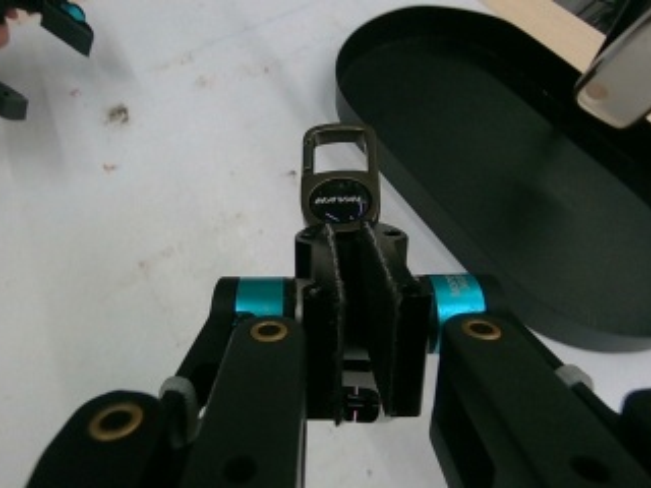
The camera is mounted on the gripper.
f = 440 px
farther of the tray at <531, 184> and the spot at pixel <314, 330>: tray at <531, 184>
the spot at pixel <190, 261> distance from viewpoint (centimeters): 27
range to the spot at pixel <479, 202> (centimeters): 30
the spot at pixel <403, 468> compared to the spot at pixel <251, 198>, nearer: spot at pixel <403, 468>
